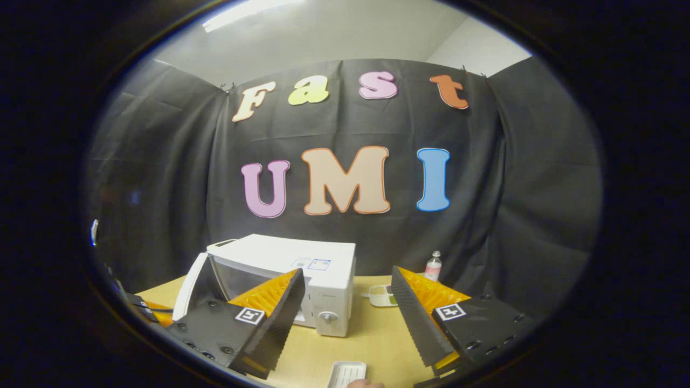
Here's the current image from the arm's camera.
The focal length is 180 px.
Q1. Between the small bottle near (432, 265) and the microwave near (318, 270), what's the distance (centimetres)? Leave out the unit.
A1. 47.5

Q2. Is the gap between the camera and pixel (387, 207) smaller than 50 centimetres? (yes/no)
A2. No

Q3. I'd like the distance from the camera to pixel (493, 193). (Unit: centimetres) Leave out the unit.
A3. 65.1

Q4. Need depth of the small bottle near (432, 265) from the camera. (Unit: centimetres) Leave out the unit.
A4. 58.3

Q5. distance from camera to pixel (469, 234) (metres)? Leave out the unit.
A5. 0.705

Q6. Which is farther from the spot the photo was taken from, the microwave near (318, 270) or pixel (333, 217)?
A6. pixel (333, 217)

